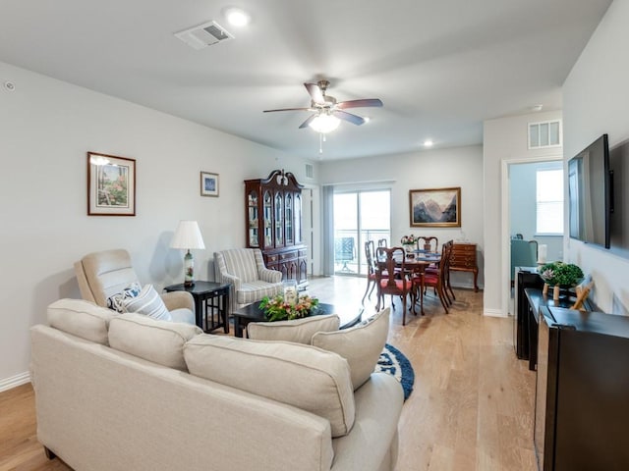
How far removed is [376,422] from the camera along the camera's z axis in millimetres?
1219

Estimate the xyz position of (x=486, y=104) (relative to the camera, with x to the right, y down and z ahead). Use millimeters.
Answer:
(1939, -1484, 3715)

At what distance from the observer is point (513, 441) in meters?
1.97

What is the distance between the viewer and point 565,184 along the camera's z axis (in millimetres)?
3195

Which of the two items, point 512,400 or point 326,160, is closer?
point 512,400

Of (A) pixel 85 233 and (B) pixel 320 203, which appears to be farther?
(B) pixel 320 203

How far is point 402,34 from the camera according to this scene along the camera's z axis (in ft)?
7.59

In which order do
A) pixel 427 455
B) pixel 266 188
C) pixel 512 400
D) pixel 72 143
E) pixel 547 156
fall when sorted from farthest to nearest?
pixel 266 188, pixel 547 156, pixel 72 143, pixel 512 400, pixel 427 455

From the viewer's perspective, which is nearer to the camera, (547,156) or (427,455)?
(427,455)

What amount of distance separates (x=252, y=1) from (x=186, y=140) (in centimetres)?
259

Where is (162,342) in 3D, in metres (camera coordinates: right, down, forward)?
(-0.64, 0.45, 1.37)

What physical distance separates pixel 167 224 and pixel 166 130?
1.12 metres

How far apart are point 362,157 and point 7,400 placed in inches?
246

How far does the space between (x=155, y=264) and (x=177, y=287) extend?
0.43 m

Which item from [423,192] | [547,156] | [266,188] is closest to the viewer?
[547,156]

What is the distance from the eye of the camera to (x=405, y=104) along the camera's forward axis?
3703 mm

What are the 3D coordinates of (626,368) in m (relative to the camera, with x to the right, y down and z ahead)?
(1.30, 0.55, 1.37)

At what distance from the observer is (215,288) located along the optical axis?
3.68 meters

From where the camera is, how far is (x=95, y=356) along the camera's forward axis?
149 centimetres

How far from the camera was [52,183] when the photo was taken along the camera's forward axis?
2.92 meters

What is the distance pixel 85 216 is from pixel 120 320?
83.6 inches

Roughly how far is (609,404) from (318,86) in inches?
115

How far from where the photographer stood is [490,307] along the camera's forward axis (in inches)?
174
